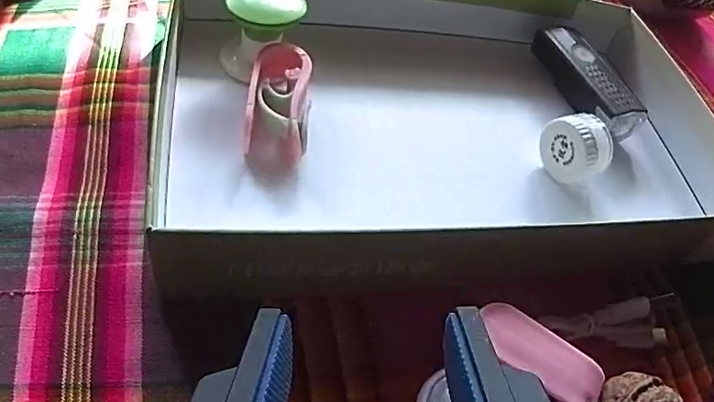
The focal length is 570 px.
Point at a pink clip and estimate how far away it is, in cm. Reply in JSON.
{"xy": [276, 114], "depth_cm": 19.8}
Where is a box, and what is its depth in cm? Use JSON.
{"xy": [419, 180], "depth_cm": 21.0}
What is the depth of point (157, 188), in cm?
15.0
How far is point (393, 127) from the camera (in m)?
0.226
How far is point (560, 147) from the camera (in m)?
0.218
